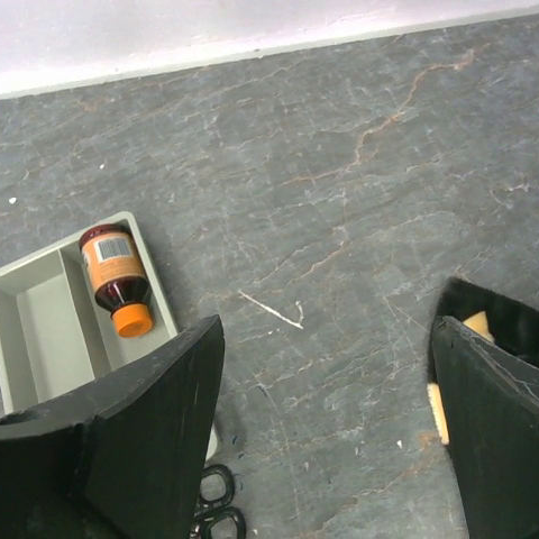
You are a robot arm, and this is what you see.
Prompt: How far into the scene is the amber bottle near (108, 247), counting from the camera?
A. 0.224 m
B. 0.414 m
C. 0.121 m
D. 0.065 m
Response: B.

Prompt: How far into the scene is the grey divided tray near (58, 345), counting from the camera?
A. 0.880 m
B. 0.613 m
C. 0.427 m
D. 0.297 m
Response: C.

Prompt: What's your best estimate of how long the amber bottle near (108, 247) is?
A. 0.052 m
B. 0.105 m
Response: B.

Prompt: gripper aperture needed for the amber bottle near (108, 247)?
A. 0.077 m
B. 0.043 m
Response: B.

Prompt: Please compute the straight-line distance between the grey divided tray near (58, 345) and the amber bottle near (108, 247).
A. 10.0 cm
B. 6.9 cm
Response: A.

